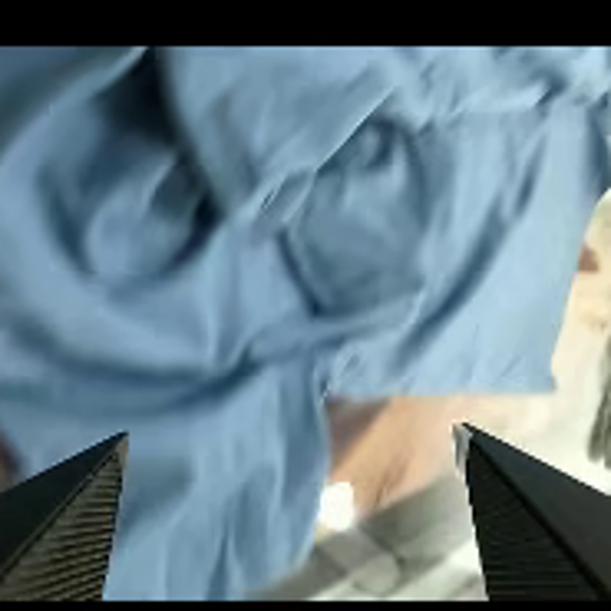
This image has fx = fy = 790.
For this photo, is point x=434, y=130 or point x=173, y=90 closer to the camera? point x=173, y=90
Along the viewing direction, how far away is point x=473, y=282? 50.7 cm
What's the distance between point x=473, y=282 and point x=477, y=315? 3.4 cm
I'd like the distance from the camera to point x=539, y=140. 52.8 cm
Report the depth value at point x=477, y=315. 53.3 cm
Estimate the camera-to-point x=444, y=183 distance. 45.2 cm
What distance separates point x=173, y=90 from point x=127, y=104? 1.7 cm
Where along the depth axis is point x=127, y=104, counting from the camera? 28.5 cm
